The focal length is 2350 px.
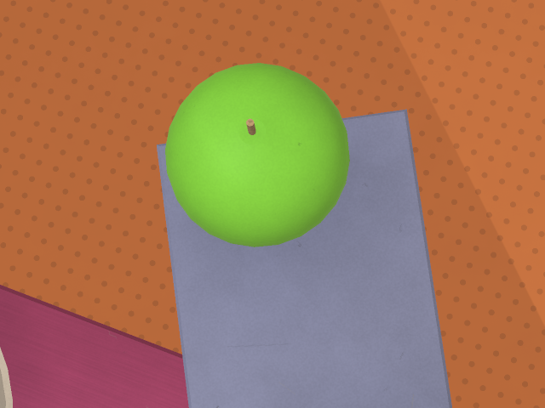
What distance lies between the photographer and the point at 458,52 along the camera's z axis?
6.585 ft

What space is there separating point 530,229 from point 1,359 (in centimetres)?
101.3

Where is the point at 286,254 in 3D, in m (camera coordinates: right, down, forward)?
(0.005, 0.017, 0.801)

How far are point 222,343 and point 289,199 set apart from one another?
0.066 meters

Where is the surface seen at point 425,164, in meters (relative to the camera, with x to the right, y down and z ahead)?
(0.129, -0.033, 1.984)

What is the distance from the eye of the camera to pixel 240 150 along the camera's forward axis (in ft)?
2.471

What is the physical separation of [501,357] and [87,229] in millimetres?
365

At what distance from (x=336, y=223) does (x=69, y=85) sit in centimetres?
123.7

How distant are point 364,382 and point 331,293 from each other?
33 millimetres

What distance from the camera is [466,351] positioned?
6.370 feet

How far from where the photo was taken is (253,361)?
2.600 ft

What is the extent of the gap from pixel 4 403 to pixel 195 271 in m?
0.231

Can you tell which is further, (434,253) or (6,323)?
(434,253)

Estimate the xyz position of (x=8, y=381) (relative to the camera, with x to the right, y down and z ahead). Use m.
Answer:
(-0.113, 0.076, 1.006)

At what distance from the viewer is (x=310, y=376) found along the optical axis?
0.790 m

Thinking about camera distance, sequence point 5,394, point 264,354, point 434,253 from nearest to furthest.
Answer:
point 264,354
point 5,394
point 434,253

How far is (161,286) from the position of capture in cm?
197.0

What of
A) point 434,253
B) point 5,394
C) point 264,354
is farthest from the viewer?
point 434,253

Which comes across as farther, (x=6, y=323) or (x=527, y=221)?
(x=527, y=221)

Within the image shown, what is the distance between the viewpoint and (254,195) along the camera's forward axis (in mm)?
754

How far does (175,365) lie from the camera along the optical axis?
1051 millimetres

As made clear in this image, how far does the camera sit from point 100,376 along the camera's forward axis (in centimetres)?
105.2
